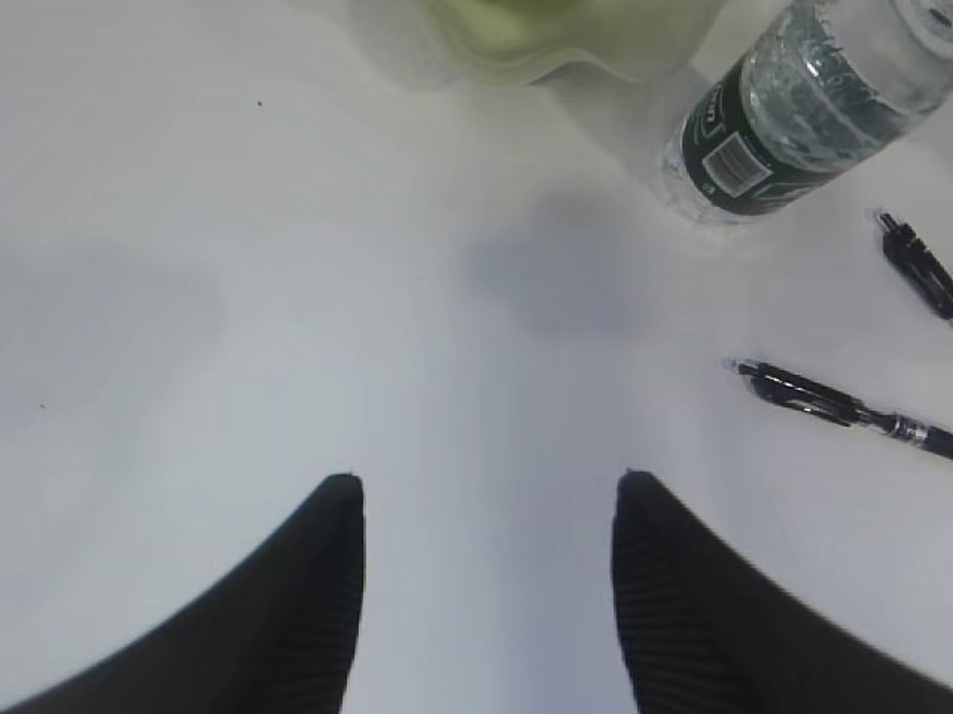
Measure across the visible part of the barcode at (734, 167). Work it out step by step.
Physical size: about 2.0 cm
Opposite edges: (717, 148), (751, 186)
Apparent size = sqrt((751 - 717)^2 + (186 - 148)^2) = 51 px
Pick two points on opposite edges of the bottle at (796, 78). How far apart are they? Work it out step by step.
Physical size: about 5.6 cm
Opposite edges: (766, 31), (853, 166)
Apparent size = sqrt((853 - 766)^2 + (166 - 31)^2) = 161 px
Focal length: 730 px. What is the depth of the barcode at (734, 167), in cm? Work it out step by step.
Depth = focal length * physical size / apparent size = 730 * 2.0 / 51 = 28.6 cm
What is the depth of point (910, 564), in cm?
33.7
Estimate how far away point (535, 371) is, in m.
0.329
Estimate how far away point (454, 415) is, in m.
0.322
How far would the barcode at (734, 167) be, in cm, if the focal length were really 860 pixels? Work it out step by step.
Depth = focal length * physical size / apparent size = 860 * 2.0 / 51 = 33.7 cm
